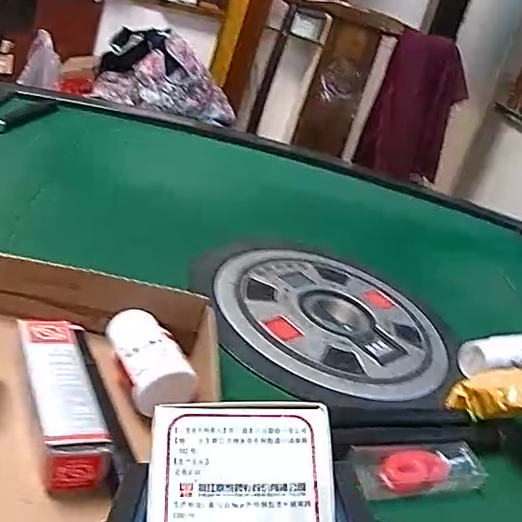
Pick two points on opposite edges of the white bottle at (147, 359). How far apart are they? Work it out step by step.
True span ~ 3.1 cm
Edges: (124, 369), (180, 347)
Span in the image = sqrt((180 - 124)**2 + (369 - 347)**2) = 60 px
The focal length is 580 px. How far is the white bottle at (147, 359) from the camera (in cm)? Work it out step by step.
Depth = focal length * true span / span in the image = 580 * 3.1 / 60 = 30.0 cm
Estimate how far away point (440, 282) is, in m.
0.562
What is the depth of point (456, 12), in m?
1.719
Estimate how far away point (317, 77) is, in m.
1.394
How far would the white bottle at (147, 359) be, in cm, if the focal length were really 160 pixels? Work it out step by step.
Depth = focal length * true span / span in the image = 160 * 3.1 / 60 = 8.3 cm
